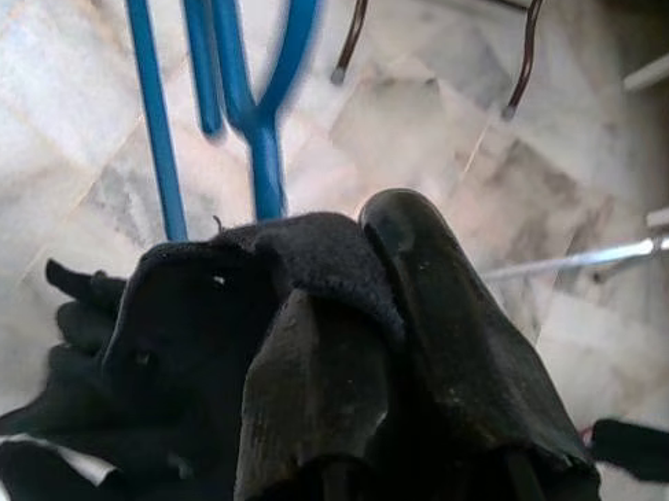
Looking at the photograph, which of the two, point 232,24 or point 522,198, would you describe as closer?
point 232,24

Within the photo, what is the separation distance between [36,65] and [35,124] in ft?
0.309

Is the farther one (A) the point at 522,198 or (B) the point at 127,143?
(A) the point at 522,198

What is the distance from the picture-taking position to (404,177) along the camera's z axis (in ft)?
3.652

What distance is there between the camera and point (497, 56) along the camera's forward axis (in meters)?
1.320

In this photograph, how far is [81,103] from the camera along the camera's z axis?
85.0cm

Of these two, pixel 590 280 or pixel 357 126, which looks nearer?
pixel 357 126

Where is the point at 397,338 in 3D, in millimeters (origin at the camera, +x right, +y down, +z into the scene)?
(7, 10, 61)

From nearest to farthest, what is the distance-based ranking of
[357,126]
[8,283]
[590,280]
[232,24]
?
[232,24] → [8,283] → [357,126] → [590,280]

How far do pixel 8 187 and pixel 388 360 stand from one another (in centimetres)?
86.2

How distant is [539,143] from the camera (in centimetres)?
133.2

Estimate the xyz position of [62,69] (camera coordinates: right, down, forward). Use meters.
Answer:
(-0.416, -0.277, 0.847)

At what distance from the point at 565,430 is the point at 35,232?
0.844 m

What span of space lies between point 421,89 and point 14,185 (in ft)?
2.587

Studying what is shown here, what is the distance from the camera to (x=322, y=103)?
1.055m

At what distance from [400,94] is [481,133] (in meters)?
0.217

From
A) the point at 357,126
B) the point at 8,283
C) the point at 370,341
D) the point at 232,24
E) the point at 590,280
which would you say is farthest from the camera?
the point at 590,280

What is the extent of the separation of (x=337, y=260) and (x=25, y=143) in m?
0.876

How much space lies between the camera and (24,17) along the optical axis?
0.838 metres

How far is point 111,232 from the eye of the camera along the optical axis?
83.0 centimetres

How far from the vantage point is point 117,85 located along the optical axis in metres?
0.881

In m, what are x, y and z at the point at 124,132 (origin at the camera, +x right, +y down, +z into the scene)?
(-0.330, -0.185, 0.871)

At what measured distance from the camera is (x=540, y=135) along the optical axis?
1.340 meters
